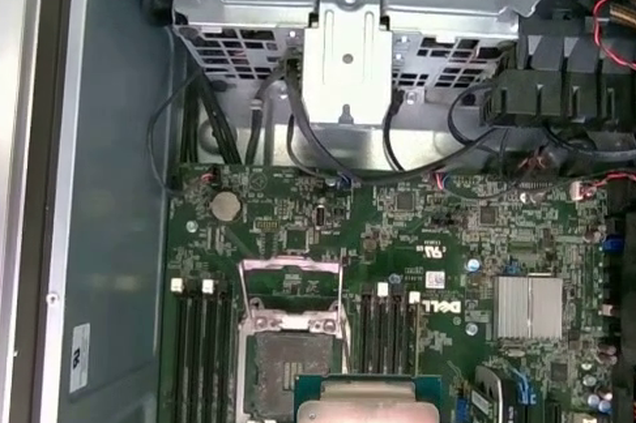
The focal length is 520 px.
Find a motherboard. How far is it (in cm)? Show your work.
Position in the image: (464, 280)
Edges: (163, 330), (604, 342)
Apparent span = sqrt((604 - 163)^2 + (342 - 330)^2) = 441 px
Actual span: about 30.3 cm
Distance from the camera = focal length * actual span / apparent span = 520 * 30.3 / 441 = 35.7 cm
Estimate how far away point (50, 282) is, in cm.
20.5
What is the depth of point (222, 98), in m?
0.380
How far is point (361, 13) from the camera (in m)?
0.283
